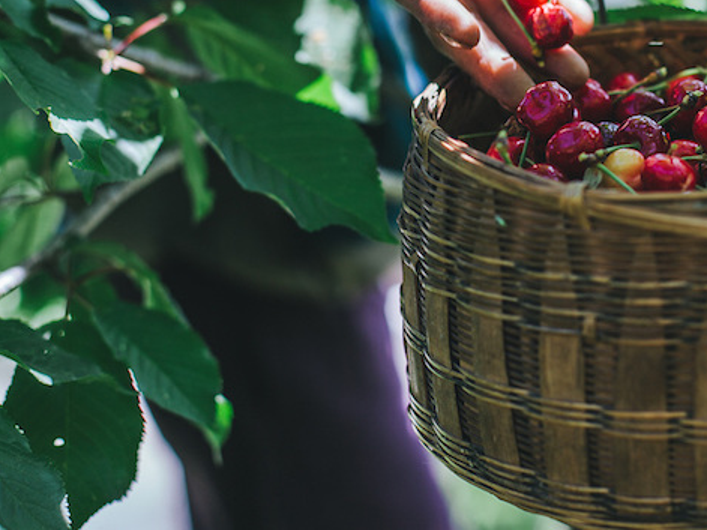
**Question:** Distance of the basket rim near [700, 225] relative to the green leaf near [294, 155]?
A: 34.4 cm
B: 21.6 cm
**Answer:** B

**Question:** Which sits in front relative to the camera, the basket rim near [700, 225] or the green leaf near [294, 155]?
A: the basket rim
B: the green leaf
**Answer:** A

